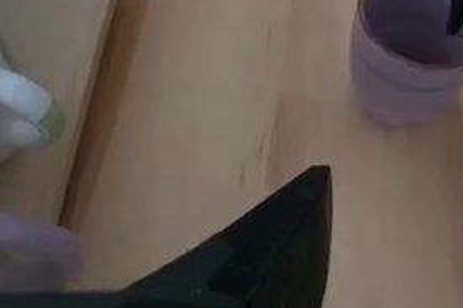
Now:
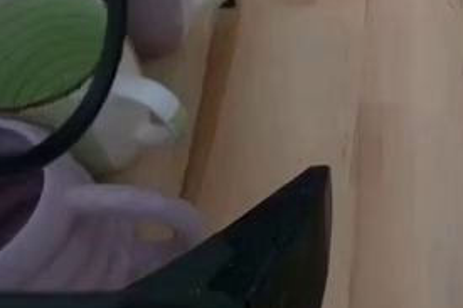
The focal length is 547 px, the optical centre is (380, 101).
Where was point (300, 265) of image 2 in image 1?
on the gripper
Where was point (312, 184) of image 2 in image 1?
on the gripper
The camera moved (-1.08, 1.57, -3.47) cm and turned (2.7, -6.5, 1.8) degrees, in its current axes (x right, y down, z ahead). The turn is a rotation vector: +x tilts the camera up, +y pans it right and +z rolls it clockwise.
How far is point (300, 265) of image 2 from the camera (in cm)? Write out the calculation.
Match in image 1: it moves with the camera, so can't triangulate
Depth ≈ 7.9 cm
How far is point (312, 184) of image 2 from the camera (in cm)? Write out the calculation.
Match in image 1: it moves with the camera, so can't triangulate
Depth ≈ 9.6 cm
